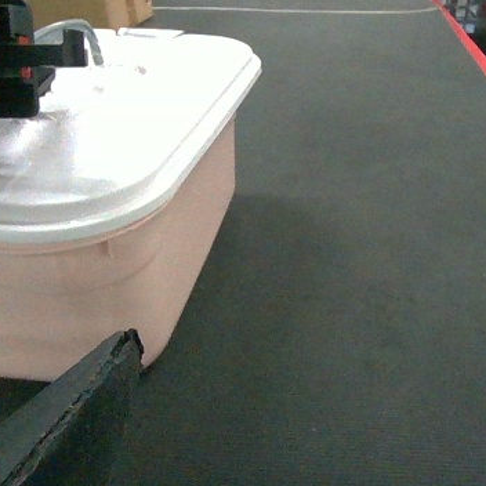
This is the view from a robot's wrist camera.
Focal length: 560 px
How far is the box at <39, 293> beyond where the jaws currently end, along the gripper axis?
It's 6.6 in.
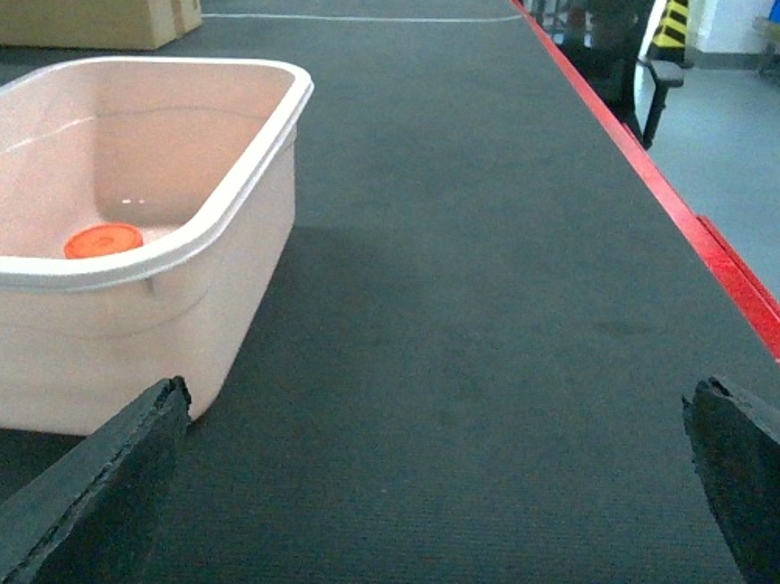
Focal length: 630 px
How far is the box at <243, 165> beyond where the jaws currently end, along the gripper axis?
It's 9.7 in.
